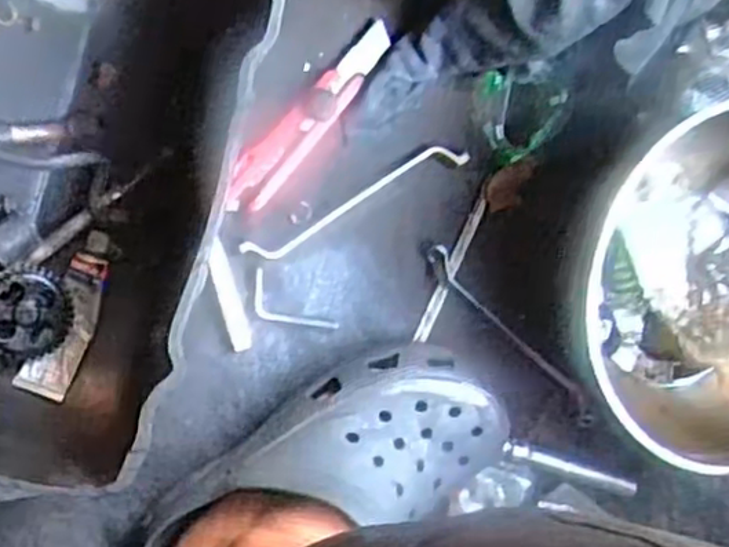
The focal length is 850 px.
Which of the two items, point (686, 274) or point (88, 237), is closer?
point (88, 237)

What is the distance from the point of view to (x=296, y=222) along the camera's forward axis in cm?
60.9

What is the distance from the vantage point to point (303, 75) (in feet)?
1.971

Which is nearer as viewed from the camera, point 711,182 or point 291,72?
point 291,72

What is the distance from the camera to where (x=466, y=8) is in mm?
590

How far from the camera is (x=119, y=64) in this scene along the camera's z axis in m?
0.550

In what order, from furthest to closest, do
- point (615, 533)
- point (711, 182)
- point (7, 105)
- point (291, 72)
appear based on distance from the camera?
1. point (711, 182)
2. point (291, 72)
3. point (7, 105)
4. point (615, 533)

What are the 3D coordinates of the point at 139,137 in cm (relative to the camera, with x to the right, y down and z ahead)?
(-14.8, -9.0, 54.8)

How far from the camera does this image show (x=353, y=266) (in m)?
0.623

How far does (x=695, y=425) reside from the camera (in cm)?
64.7

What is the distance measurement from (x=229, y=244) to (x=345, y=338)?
0.109 metres

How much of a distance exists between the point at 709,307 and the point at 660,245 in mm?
55

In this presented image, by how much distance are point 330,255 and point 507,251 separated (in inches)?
6.11

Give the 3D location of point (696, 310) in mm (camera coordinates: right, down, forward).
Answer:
(238, 27, 638)

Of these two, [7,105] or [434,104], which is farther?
[434,104]

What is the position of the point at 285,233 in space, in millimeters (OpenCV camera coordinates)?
(-56, -29, 605)

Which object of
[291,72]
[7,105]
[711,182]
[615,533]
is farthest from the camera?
[711,182]

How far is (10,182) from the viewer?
52.7cm

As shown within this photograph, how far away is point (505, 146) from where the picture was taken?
2.046 feet

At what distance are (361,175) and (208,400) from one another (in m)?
0.196

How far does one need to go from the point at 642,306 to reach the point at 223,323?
1.020ft

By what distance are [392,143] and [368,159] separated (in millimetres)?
22

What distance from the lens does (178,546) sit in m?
0.555
